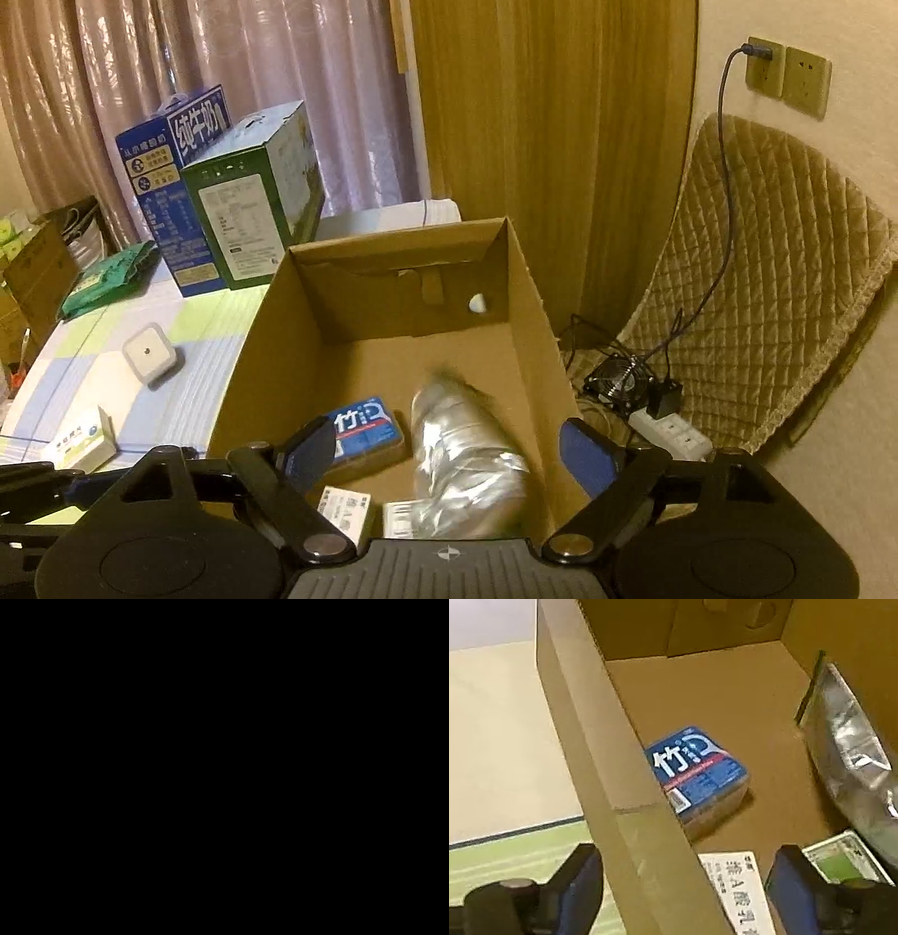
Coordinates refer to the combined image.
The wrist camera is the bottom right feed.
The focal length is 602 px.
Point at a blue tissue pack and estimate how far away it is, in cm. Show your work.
Location: (696, 771)
Opposite edges: (678, 731), (724, 816)
Size in pixels = √((724 - 678)² + (816 - 731)²) = 97 px
Real size ≈ 5.8 cm
Depth = focal length × real size / size in pixels = 602 × 5.8 / 97 = 36.0 cm
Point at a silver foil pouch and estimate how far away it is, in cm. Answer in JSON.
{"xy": [864, 771], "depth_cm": 33.4}
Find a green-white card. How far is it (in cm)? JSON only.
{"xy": [844, 855], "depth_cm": 31.7}
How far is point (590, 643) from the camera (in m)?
0.259
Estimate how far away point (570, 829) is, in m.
0.343
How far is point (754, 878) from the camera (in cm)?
30.4
